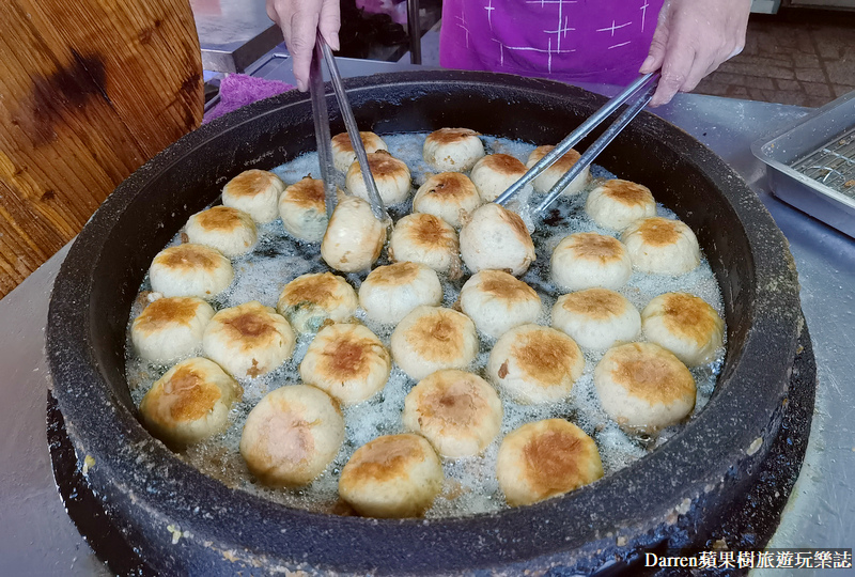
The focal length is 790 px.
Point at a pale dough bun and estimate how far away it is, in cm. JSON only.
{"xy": [546, 462], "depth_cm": 59.0}
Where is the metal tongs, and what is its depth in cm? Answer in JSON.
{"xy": [326, 135], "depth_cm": 78.3}
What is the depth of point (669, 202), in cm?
84.6
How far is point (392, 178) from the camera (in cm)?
85.1
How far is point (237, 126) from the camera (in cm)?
86.6
